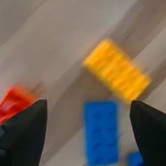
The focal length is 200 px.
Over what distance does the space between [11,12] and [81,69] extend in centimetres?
8.9

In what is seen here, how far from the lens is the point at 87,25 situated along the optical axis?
0.210m

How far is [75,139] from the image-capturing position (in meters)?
0.224

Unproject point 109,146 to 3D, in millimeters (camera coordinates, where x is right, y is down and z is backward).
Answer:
(27, 66, -216)

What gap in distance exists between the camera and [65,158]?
224 millimetres

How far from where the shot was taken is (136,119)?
0.100m

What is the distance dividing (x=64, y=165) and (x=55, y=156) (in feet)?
0.049

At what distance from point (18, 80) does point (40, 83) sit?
2.2 centimetres

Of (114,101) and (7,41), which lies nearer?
(7,41)

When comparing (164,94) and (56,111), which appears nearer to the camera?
(56,111)

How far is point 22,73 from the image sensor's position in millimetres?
203

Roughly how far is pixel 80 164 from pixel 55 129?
0.050 metres

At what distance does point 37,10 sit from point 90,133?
0.446ft

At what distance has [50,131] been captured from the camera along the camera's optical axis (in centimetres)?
21.7

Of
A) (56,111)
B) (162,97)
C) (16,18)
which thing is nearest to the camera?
(16,18)

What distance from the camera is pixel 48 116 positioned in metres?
0.214

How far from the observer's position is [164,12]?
22.5cm

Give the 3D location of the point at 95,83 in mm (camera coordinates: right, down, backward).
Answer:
(13, 0, -220)

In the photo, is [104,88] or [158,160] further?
[104,88]

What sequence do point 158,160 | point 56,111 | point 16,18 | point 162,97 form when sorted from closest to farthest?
1. point 158,160
2. point 16,18
3. point 56,111
4. point 162,97

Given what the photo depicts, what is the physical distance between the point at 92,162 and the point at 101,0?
171mm

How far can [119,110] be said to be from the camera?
0.229 m

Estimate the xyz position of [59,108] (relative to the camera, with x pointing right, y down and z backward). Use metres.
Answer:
(-0.025, 0.027, -0.215)
